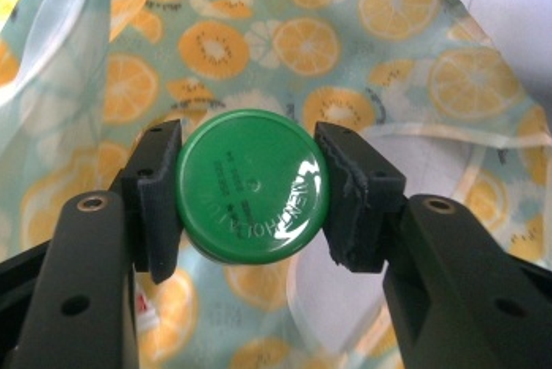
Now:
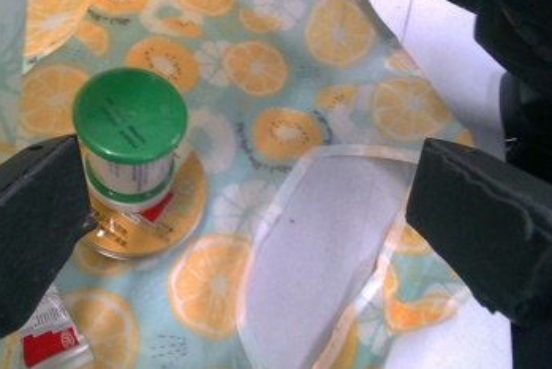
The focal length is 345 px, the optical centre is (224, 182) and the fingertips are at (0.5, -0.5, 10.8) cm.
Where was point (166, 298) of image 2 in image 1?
[223, 273]
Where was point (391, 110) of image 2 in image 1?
[452, 86]
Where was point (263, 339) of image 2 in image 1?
[312, 312]
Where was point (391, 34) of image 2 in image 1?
[456, 1]
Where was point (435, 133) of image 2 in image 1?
[502, 111]
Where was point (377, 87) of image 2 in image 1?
[437, 62]
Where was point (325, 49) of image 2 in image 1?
[380, 22]
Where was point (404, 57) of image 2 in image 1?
[470, 26]
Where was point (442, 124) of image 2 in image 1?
[510, 100]
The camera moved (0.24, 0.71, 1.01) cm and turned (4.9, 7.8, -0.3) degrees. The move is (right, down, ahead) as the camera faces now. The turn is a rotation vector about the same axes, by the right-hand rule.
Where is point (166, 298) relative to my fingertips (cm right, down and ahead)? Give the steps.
Same point in image 1: (223, 273)
Lens distortion: small
Without the rotation = (223, 273) rotated by (-4.9, -7.8, 0.3) degrees = (174, 306)
Disparity in x = 174 − 166 = 8 px, too small to triangulate
Depth ≈ 17.1 cm
Right of the camera = (x − centre x) × depth / focal length = (166 − 224) × 17.1 / 345 = -2.9 cm
Down from the camera = (y − centre y) × depth / focal length = (298 − 182) × 17.1 / 345 = 5.7 cm
From the fingertips = (right, down, depth) − fingertips = (-2.9, 5.7, 17.1) − (0.5, -0.5, 10.8) = (-3.4, 6.2, 6.3) cm
Between the fingers? no
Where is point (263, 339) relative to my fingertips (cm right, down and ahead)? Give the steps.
Same point in image 1: (312, 312)
Lens distortion: small
Without the rotation = (312, 312) rotated by (-4.9, -7.8, 0.3) degrees = (265, 343)
Disparity in y = 343 − 339 = 4 px, too small to triangulate
Depth ≈ 17.4 cm
Right of the camera = (x − centre x) × depth / focal length = (263 − 224) × 17.4 / 345 = 2.0 cm
Down from the camera = (y − centre y) × depth / focal length = (339 − 182) × 17.4 / 345 = 7.9 cm
From the fingertips = (right, down, depth) − fingertips = (2.0, 7.9, 17.4) − (0.5, -0.5, 10.8) = (1.5, 8.4, 6.6) cm
Between the fingers? no
